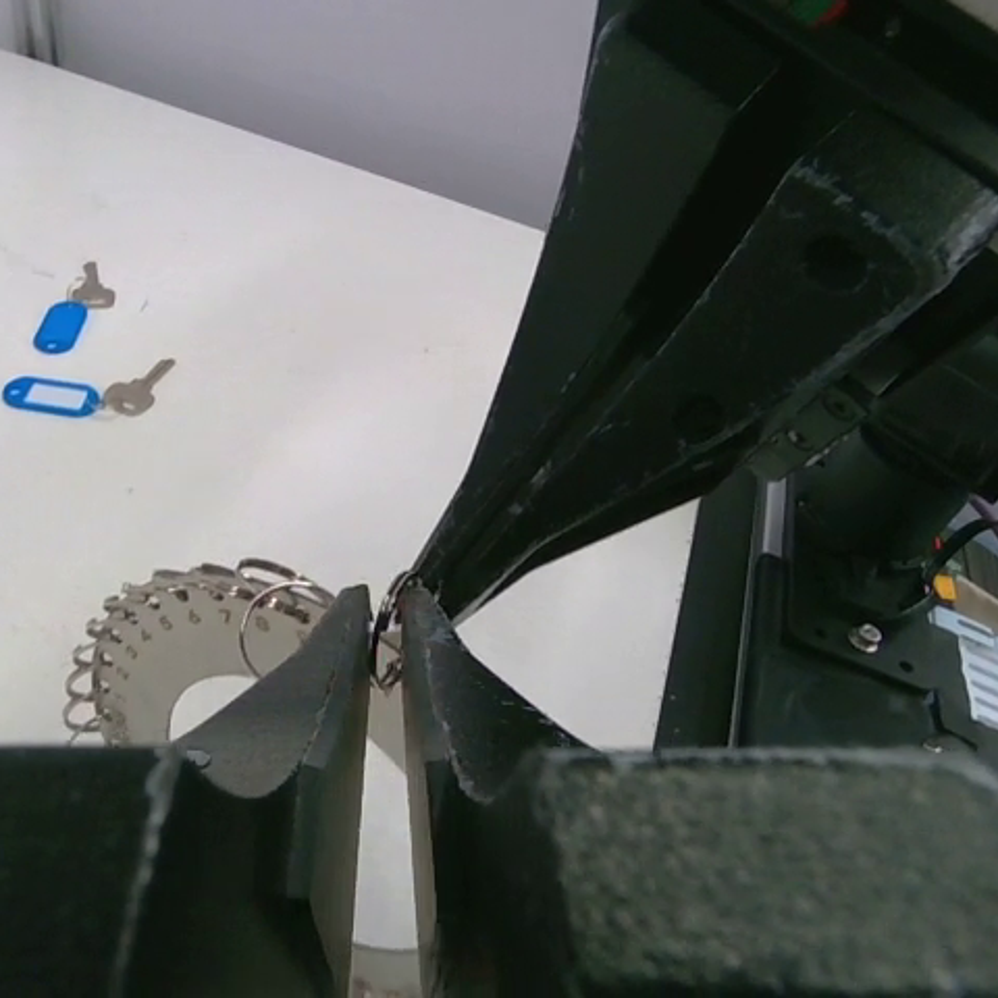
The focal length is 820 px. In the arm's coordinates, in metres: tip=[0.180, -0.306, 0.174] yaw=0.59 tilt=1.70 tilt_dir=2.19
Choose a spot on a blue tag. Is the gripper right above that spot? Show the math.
Blue tag: pixel (61, 327)
Spot straight below the gripper: (310, 932)
Gap right in the picture ≈ -0.167 m
Gap up in the picture ≈ 0.311 m
Picture right, in the arm's axes = (cos(yaw), sin(yaw)) = (cos(0.59), sin(0.59)) = (0.831, 0.556)
Picture up, in the arm's axes = (-sin(yaw), cos(yaw)) = (-0.556, 0.831)
Move = gap right × picture right + gap up × picture up = -0.167 × (0.831, 0.556) + 0.311 × (-0.556, 0.831) = (-0.312, 0.166) m
Goal = tip + move = (0.180, -0.306) + (-0.312, 0.166) = (-0.132, -0.140) m
Length of the move = √((-0.312)² + 0.166²) = 0.353 m
Lined up (within 0.02 m)? 0.353 ≥ 0.02, so no
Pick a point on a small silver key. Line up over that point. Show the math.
Small silver key: pixel (125, 396)
Spot straight below the gripper: (310, 932)
Gap right in the picture ≈ -0.119 m
Gap up in the picture ≈ 0.258 m
Picture right, in the arm's axes = (cos(yaw), sin(yaw)) = (cos(0.59), sin(0.59)) = (0.831, 0.556)
Picture up, in the arm's axes = (-sin(yaw), cos(yaw)) = (-0.556, 0.831)
Move = gap right × picture right + gap up × picture up = -0.119 × (0.831, 0.556) + 0.258 × (-0.556, 0.831) = (-0.242, 0.148) m
Goal = tip + move = (0.180, -0.306) + (-0.242, 0.148) = (-0.062, -0.158) m
Length of the move = √((-0.242)² + 0.148²) = 0.284 m
Lined up already (within 0.02 m)? 0.284 ≥ 0.02, so no
